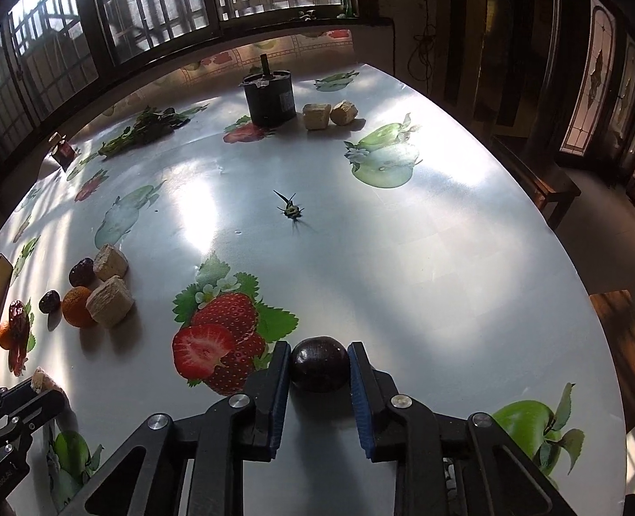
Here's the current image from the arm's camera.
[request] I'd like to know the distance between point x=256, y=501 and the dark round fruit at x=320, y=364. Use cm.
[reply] 7.5cm.
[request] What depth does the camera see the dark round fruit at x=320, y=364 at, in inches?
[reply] 4.1in.
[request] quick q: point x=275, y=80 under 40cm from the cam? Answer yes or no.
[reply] Yes.
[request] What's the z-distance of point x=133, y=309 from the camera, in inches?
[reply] 6.0in.
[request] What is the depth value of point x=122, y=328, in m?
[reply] 0.145m.
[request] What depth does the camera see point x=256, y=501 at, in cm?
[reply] 8.2cm.
